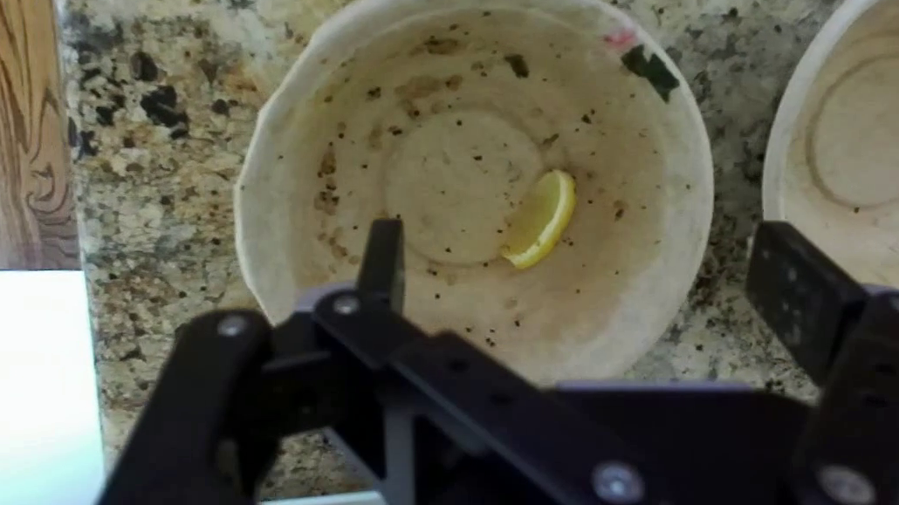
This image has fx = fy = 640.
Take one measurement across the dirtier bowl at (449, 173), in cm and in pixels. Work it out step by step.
Physical size: about 19.7 cm
Opposite edges: (260, 113), (710, 218)
Size in the image = sqrt((710 - 260)^2 + (218 - 113)^2) = 462 px
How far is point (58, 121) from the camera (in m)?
1.141
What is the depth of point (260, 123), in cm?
24.7
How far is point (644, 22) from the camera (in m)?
0.321
